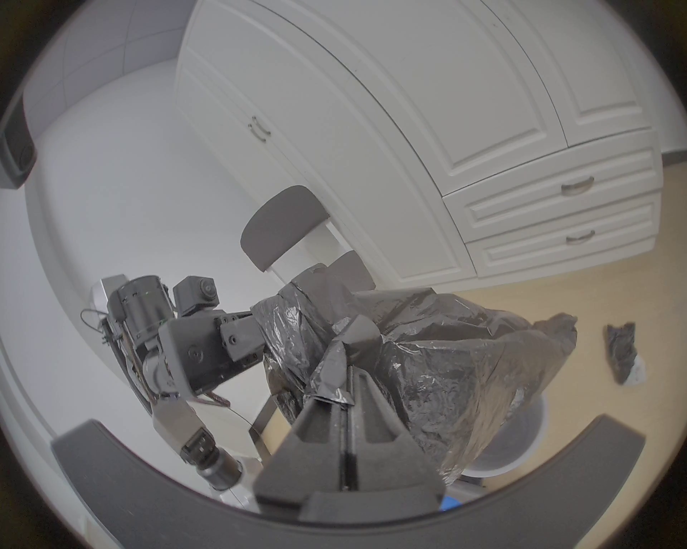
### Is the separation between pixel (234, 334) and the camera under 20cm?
yep

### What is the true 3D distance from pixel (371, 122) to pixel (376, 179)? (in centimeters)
18.2cm

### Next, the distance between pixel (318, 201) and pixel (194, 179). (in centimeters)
75.5cm

